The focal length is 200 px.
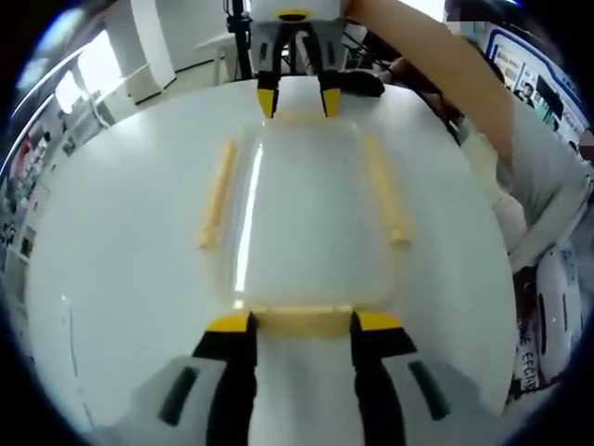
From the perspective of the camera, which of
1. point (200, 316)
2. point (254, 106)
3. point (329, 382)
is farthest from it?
point (254, 106)

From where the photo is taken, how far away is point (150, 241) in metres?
0.143

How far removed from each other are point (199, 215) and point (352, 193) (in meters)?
0.134

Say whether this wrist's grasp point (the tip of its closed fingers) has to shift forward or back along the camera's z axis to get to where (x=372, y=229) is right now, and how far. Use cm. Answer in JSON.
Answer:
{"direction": "forward", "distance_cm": 2.1}

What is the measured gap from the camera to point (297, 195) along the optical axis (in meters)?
0.161

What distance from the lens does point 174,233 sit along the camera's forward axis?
146 millimetres

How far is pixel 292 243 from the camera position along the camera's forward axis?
0.141 metres

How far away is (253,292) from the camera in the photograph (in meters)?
0.119

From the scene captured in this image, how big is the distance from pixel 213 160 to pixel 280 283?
14.6 centimetres

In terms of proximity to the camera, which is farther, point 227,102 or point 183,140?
point 227,102

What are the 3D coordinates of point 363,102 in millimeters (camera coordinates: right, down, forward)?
(94, -179, 242)

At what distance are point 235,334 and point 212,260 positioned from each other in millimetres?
71

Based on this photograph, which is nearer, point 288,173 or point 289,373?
point 289,373

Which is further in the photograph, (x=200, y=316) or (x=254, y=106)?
(x=254, y=106)

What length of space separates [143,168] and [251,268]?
212mm

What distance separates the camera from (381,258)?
13.4cm

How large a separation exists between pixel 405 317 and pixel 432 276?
0.041 metres

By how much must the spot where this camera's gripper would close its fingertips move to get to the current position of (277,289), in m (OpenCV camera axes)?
(-0.012, -0.008, -0.005)

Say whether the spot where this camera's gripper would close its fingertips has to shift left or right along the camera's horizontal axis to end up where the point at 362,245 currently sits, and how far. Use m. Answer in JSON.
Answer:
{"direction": "right", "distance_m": 0.048}

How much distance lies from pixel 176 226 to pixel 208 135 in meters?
0.128

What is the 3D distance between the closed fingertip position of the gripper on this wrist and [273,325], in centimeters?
2.6

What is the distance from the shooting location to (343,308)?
109mm

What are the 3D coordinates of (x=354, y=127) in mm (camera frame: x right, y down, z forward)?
(64, -113, 208)

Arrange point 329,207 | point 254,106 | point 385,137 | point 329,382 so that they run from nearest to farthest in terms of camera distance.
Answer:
point 329,382 < point 329,207 < point 385,137 < point 254,106

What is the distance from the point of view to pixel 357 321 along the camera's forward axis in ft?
0.288

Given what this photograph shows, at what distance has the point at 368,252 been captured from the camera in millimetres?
137

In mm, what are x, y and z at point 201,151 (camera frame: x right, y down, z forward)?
(-113, -81, 194)
